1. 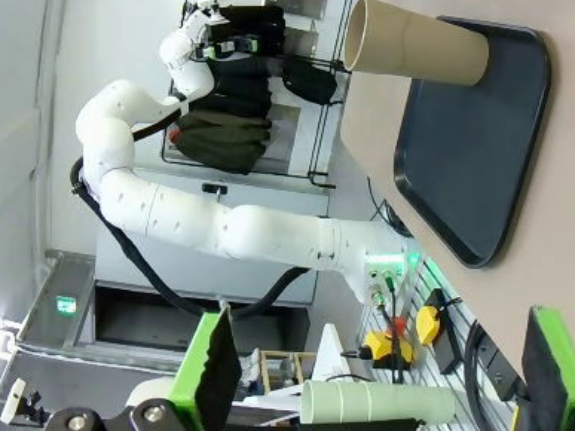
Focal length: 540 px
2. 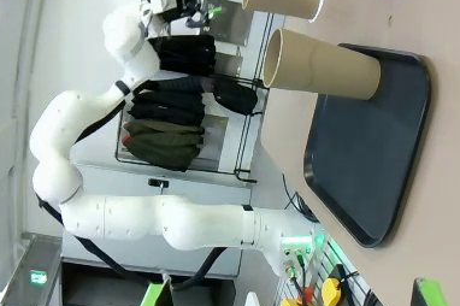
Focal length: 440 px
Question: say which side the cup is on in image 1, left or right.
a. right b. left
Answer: a

